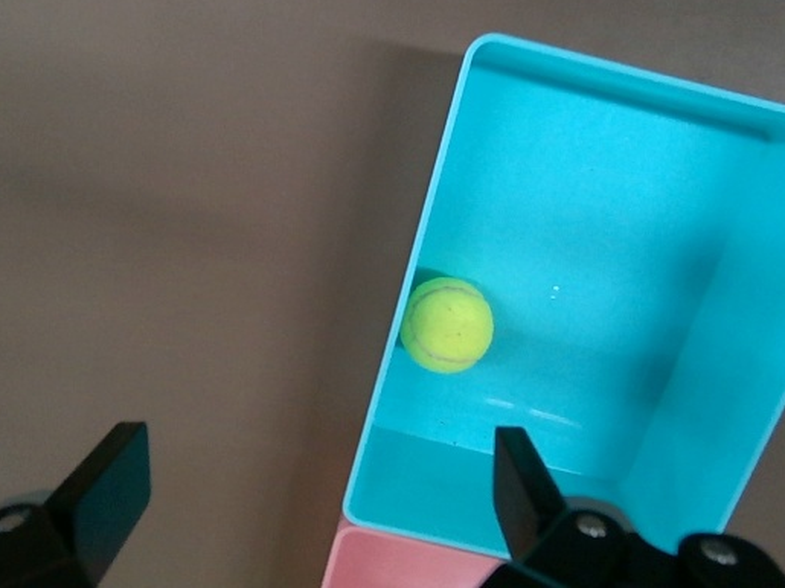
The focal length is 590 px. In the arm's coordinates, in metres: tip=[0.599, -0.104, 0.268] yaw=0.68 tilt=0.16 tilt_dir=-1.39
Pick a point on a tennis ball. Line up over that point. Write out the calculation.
Tennis ball: pixel (447, 320)
Going straight down, the gripper lands at: (375, 210)
Gap right in the image ~ 0.049 m
Gap up in the image ~ -0.059 m
Image right, in the arm's axes = (cos(yaw), sin(yaw)) = (cos(0.68), sin(0.68)) = (0.778, 0.629)
Image up, in the arm's axes = (-sin(yaw), cos(yaw)) = (-0.629, 0.778)
Move = gap right * image right + gap up * image up = 0.049 * (0.778, 0.629) + (-0.059) * (-0.629, 0.778) = (0.075, -0.015) m
Goal = tip + move = (0.599, -0.104) + (0.075, -0.015) = (0.674, -0.119) m
Length of the move = sqrt(0.075**2 + (-0.015)**2) = 0.076 m
Lined up to begin with (within 0.02 m)? 0.076 >= 0.02, so no
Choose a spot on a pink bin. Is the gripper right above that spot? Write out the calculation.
Pink bin: pixel (369, 558)
Going straight down, the gripper lands at: (375, 210)
Gap right in the image ~ -0.007 m
Gap up in the image ~ -0.307 m
Image right, in the arm's axes = (cos(yaw), sin(yaw)) = (cos(0.68), sin(0.68)) = (0.778, 0.629)
Image up, in the arm's axes = (-sin(yaw), cos(yaw)) = (-0.629, 0.778)
Move = gap right * image right + gap up * image up = -0.007 * (0.778, 0.629) + (-0.307) * (-0.629, 0.778) = (0.188, -0.243) m
Goal = tip + move = (0.599, -0.104) + (0.188, -0.243) = (0.787, -0.347) m
Length of the move = sqrt(0.188**2 + (-0.243)**2) = 0.307 m
Lined up (within 0.02 m)? 0.307 >= 0.02, so no
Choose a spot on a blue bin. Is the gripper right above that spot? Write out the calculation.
Blue bin: pixel (647, 223)
Going straight down, the gripper lands at: (375, 210)
Gap right in the image ~ 0.192 m
Gap up in the image ~ -0.009 m
Image right, in the arm's axes = (cos(yaw), sin(yaw)) = (cos(0.68), sin(0.68)) = (0.778, 0.629)
Image up, in the arm's axes = (-sin(yaw), cos(yaw)) = (-0.629, 0.778)
Move = gap right * image right + gap up * image up = 0.192 * (0.778, 0.629) + (-0.009) * (-0.629, 0.778) = (0.155, 0.114) m
Goal = tip + move = (0.599, -0.104) + (0.155, 0.114) = (0.754, 0.010) m
Length of the move = sqrt(0.155**2 + 0.114**2) = 0.192 m
Lined up (within 0.02 m)? 0.192 >= 0.02, so no
